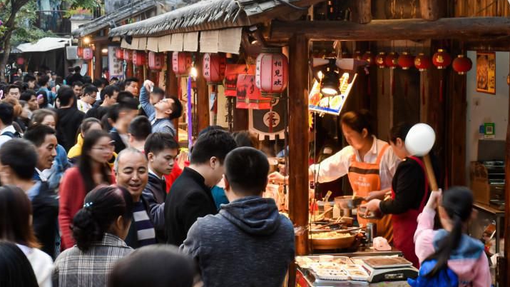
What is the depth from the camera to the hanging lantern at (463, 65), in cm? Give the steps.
Opposite edges: (451, 64), (472, 64)
Real size across the view ~ 24.3 cm
Apparent size = 472 - 451 = 21 px
Focal length ~ 820 px
Depth = focal length * real size / apparent size = 820 * 24.3 / 21 = 948.9 cm
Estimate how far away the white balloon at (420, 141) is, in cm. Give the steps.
Opposite edges: (420, 122), (420, 157)
Real size across the view ~ 30.3 cm
Apparent size = 157 - 122 = 35 px
Depth = focal length * real size / apparent size = 820 * 30.3 / 35 = 709.9 cm
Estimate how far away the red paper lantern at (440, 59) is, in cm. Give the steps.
Opposite edges: (441, 48), (441, 69)
Real size across the view ~ 24.5 cm
Apparent size = 69 - 48 = 21 px
Depth = focal length * real size / apparent size = 820 * 24.5 / 21 = 956.7 cm
